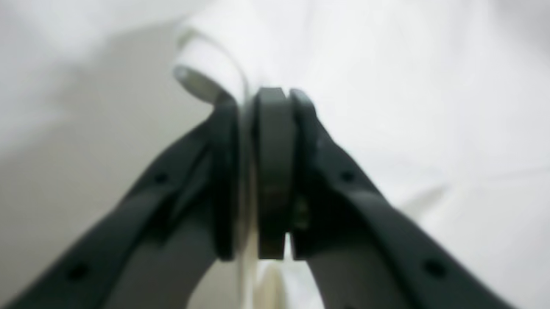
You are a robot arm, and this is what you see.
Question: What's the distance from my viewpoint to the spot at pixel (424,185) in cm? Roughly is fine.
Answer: About 15 cm

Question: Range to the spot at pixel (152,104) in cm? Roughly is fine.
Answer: About 17 cm

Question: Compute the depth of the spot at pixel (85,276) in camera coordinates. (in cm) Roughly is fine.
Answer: About 6 cm

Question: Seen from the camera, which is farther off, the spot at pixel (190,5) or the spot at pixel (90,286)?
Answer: The spot at pixel (190,5)

